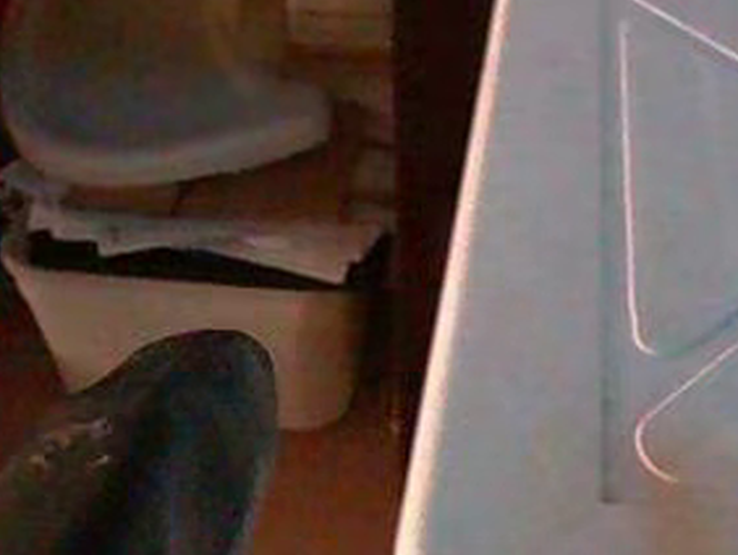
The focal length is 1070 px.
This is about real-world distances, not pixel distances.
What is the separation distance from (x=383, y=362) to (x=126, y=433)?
3.180 ft

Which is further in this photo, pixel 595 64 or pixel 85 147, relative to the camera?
pixel 85 147

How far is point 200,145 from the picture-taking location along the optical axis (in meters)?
0.894

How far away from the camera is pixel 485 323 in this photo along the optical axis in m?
0.170

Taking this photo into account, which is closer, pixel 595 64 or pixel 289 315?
pixel 595 64

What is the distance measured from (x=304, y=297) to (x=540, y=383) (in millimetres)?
804

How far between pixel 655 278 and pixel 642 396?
0.094ft

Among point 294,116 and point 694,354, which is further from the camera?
point 294,116

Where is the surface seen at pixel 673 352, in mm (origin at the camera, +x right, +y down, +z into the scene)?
(49, 12, 164)

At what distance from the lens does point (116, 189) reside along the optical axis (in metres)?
0.940

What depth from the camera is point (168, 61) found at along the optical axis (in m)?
0.956

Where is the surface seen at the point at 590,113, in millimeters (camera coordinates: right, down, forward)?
(46, -34, 217)

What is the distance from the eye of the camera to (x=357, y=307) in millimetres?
980

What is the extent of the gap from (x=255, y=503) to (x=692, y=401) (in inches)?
3.26

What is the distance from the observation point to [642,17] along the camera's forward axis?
0.808 feet

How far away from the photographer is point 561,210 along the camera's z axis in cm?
19.3

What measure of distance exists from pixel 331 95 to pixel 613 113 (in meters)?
0.739

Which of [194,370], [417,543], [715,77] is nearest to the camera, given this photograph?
[194,370]

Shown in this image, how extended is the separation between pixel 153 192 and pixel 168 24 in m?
0.159

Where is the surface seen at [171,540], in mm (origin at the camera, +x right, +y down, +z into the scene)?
(-14, 18, 75)

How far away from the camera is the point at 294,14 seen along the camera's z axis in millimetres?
960

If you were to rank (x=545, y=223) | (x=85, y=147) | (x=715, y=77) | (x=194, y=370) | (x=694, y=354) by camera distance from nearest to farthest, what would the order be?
(x=194, y=370) < (x=694, y=354) < (x=545, y=223) < (x=715, y=77) < (x=85, y=147)

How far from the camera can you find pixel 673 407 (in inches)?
6.09
